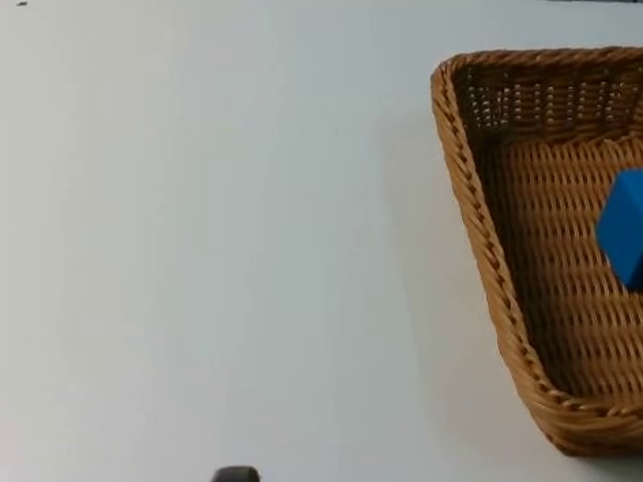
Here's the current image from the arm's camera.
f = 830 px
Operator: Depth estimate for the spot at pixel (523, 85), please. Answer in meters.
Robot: 0.590 m
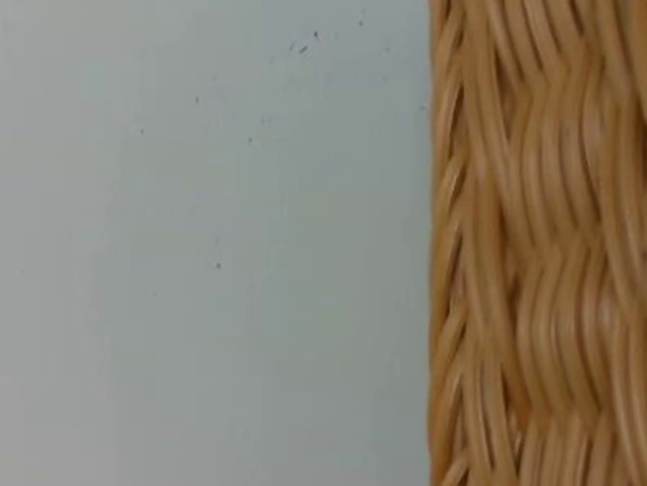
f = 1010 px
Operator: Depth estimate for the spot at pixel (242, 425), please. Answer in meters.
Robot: 0.257 m
